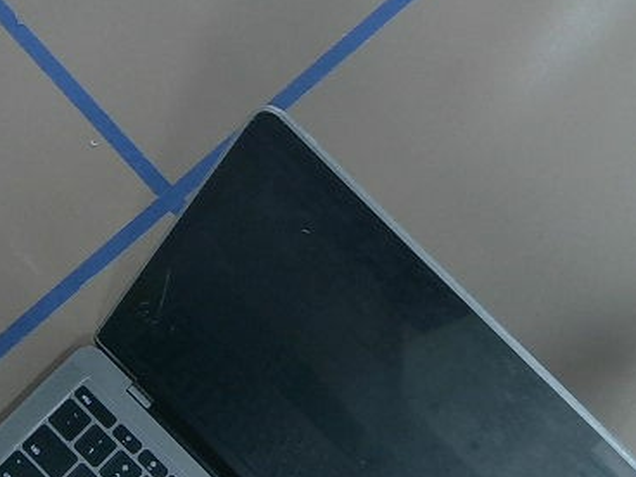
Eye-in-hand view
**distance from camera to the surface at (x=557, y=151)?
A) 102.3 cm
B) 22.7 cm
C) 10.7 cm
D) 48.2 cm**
D

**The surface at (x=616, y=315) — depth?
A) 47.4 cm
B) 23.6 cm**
A

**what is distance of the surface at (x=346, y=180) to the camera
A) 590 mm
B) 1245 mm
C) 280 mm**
C

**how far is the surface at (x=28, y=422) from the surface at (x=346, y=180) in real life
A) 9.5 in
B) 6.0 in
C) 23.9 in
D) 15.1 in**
A

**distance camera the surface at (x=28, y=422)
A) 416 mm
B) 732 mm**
A

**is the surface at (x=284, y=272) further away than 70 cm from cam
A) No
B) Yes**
A

